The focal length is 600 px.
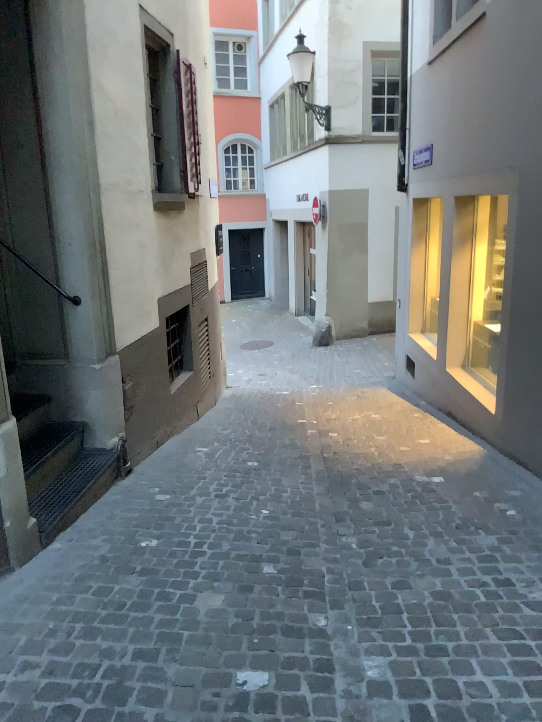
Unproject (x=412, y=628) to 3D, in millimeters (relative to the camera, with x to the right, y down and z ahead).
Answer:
(554, 1075, 2336)

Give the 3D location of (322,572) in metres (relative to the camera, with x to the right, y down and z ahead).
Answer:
(0.24, 1.03, 2.82)

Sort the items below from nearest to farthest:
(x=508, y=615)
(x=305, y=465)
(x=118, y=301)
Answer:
(x=508, y=615) < (x=118, y=301) < (x=305, y=465)

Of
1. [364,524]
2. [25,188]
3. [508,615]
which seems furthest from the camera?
[25,188]

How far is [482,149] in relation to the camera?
4.77m

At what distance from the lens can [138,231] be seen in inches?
176

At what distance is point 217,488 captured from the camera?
3.97 meters

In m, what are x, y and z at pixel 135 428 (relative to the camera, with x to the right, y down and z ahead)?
(-1.05, 0.59, 4.68)

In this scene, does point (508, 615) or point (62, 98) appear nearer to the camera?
point (508, 615)

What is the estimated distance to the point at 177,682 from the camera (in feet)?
6.60

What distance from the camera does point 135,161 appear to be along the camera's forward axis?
4.43m

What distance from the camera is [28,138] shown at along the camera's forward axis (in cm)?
366

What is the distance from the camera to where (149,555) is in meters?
2.92

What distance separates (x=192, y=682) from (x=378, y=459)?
292 cm

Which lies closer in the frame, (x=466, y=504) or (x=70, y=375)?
(x=466, y=504)

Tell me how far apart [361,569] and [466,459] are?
1.99 meters

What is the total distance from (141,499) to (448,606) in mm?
1951

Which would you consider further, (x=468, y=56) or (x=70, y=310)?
(x=468, y=56)

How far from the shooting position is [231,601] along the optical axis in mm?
2535

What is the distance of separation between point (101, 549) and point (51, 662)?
884 millimetres

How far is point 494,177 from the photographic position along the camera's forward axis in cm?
464

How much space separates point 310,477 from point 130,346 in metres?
1.66

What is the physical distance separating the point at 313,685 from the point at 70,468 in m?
2.15
